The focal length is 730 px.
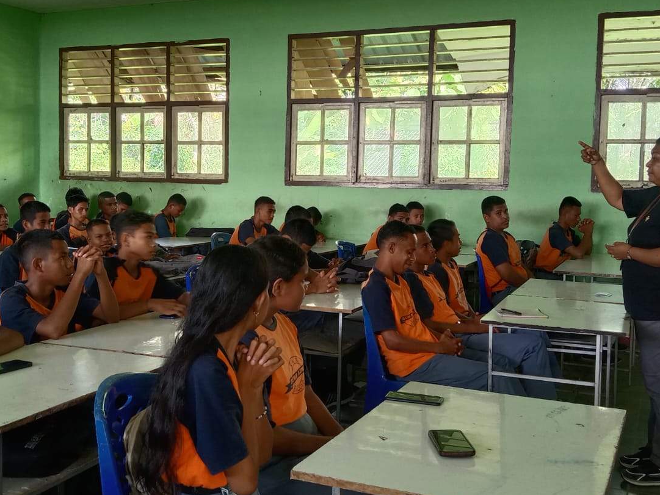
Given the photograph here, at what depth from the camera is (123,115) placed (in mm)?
8323

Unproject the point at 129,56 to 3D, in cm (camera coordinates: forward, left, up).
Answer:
(826, 231, 220)

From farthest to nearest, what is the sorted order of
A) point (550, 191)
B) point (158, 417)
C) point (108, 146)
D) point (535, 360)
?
point (108, 146)
point (550, 191)
point (535, 360)
point (158, 417)

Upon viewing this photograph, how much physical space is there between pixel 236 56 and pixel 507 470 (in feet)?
22.1

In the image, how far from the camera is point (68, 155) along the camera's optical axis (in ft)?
28.5

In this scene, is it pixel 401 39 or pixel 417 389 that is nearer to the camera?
pixel 417 389

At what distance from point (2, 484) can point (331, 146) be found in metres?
5.73

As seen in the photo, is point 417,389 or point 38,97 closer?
point 417,389

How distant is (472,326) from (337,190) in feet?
12.4

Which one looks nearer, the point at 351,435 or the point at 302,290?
the point at 351,435

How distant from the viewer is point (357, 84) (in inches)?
285

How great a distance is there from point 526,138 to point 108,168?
4749 mm

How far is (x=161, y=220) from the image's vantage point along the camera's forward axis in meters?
7.85

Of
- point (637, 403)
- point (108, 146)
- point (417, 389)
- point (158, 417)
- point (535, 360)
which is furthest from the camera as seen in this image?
point (108, 146)

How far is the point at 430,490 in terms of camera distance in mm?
1531

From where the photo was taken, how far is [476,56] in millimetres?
6842

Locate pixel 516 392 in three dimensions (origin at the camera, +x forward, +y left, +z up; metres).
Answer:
(3.53, -0.90, -0.69)

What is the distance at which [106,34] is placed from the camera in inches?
327

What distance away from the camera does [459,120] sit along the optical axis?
6954mm

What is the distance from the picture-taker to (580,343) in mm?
3825

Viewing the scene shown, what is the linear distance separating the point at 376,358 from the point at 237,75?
5.27m

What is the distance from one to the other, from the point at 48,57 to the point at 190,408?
813 centimetres

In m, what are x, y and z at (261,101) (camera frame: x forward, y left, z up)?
(7.68, 0.74, 1.56)
